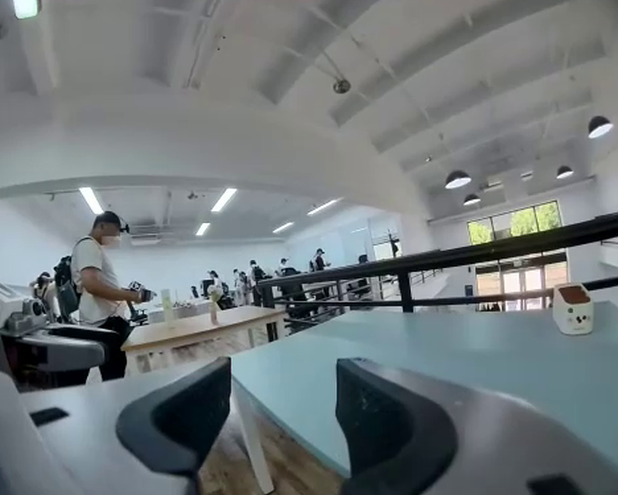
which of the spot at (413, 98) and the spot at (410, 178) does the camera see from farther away the spot at (410, 178)
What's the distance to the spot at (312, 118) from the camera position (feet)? approx. 11.0 feet
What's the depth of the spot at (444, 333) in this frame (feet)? approx. 2.0 feet
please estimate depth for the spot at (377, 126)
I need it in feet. approx. 13.1 feet
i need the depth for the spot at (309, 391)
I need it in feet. approx. 1.4 feet
